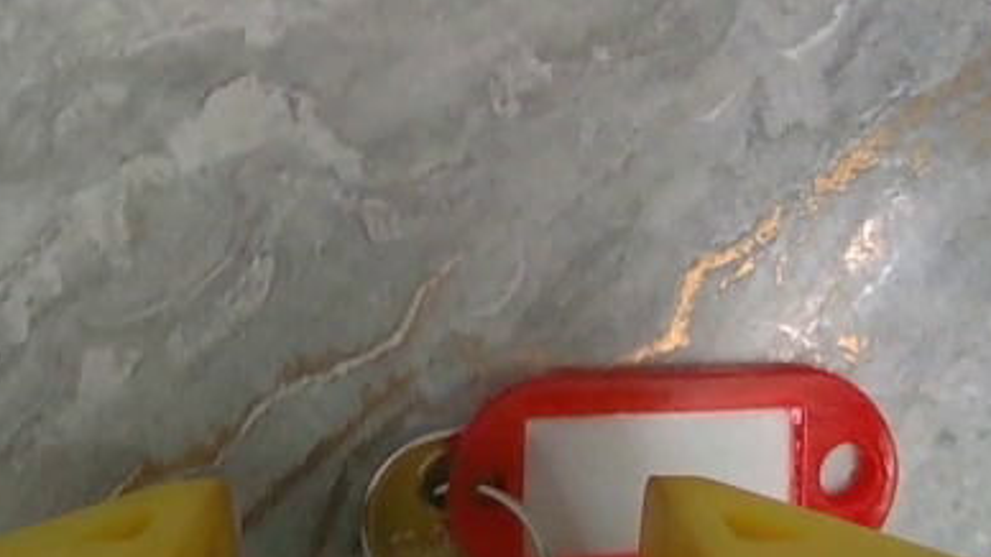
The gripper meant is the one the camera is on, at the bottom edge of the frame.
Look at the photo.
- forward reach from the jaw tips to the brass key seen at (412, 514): 6 millimetres
